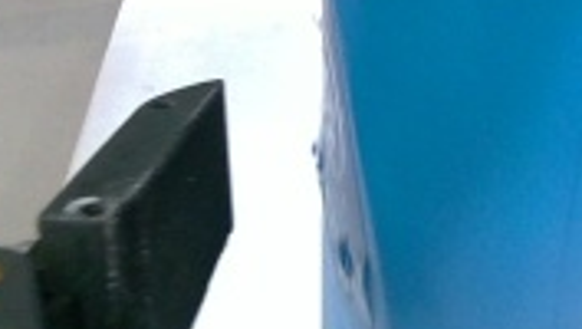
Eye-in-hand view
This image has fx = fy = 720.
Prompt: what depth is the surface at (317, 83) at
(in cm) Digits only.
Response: 32.2

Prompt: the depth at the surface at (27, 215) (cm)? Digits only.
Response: 118.1

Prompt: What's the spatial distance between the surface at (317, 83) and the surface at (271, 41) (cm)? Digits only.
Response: 4.1

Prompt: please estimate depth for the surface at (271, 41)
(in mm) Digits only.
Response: 347

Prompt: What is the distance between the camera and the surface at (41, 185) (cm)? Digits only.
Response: 122.5

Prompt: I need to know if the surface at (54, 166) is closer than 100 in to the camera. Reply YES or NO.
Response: YES

